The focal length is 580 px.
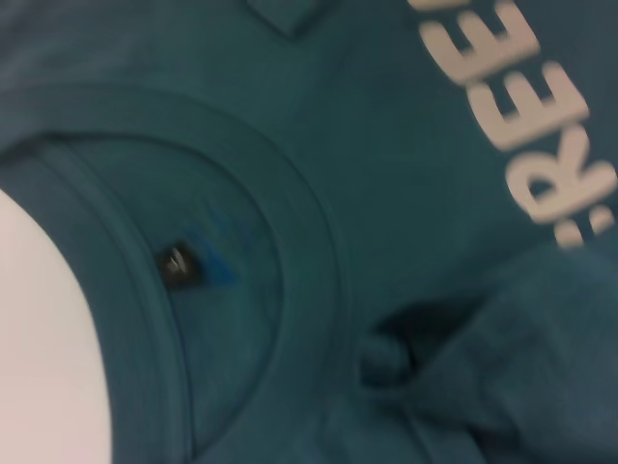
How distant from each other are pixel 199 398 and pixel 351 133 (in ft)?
0.434

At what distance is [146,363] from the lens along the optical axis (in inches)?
9.00

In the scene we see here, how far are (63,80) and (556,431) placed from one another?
0.830ft

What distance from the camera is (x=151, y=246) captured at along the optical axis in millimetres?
243

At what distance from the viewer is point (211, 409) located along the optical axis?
225 millimetres

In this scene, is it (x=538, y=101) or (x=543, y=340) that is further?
(x=538, y=101)

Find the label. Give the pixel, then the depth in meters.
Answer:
[180,266], 0.241 meters

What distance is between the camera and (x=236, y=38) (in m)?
0.280

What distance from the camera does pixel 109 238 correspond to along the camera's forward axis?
0.796ft

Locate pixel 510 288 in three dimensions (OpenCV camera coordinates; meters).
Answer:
(0.082, 0.023, 0.247)

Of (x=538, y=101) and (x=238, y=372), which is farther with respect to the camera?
(x=538, y=101)

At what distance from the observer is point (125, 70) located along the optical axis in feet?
0.883

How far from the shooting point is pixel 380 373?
230 millimetres

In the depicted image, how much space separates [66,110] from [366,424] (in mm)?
184

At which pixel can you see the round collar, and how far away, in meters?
(309,241), 0.250 meters

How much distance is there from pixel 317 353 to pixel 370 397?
0.027 meters

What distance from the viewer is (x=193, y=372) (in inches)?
9.01

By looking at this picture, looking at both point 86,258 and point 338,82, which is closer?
point 86,258

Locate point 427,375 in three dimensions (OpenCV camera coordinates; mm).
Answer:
(42, 53, 219)
